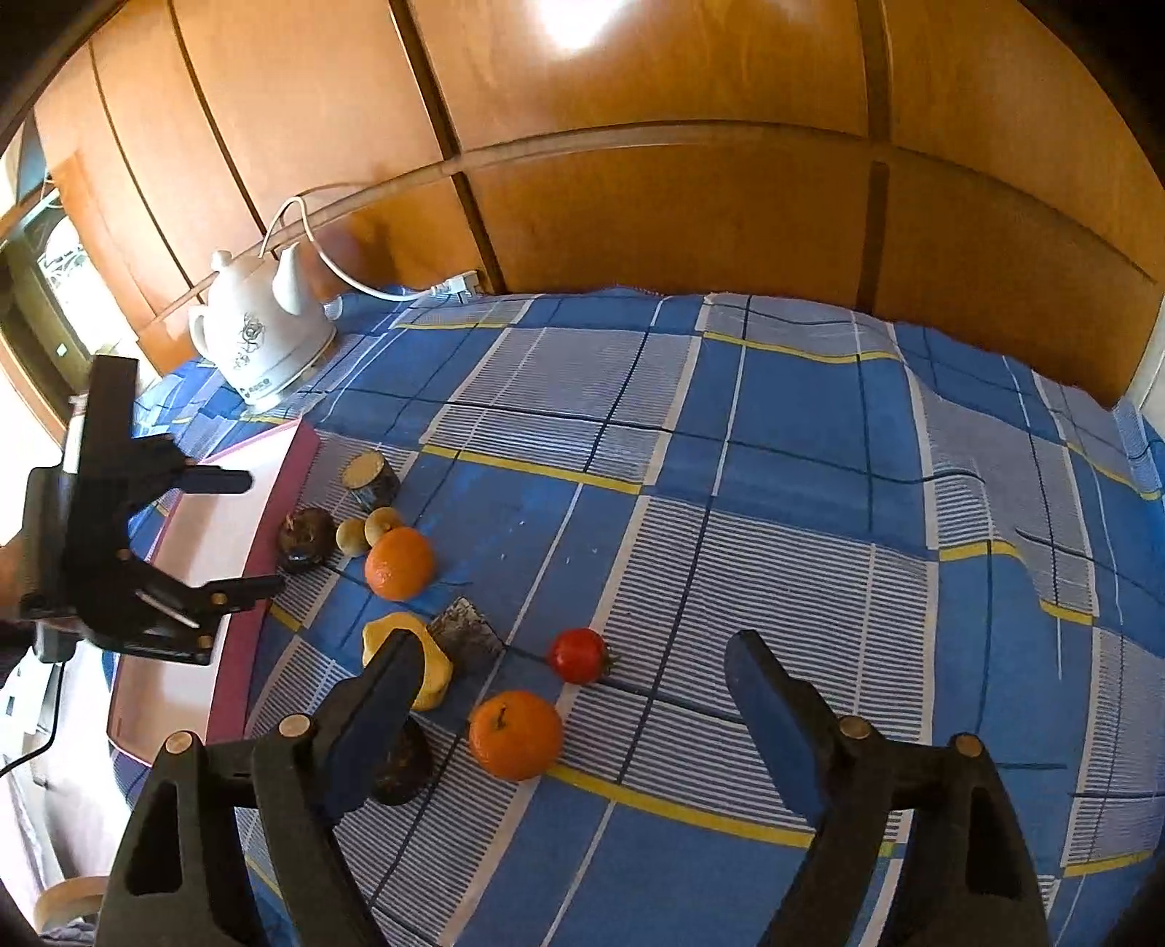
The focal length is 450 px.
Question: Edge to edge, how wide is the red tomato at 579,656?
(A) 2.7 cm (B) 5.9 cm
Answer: A

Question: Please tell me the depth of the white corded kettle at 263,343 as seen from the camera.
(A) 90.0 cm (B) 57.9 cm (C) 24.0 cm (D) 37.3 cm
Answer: D

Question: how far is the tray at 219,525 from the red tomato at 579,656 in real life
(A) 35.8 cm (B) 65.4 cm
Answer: A

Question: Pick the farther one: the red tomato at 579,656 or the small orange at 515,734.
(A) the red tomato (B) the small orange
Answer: A

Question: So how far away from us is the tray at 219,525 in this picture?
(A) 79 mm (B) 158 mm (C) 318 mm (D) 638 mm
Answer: C

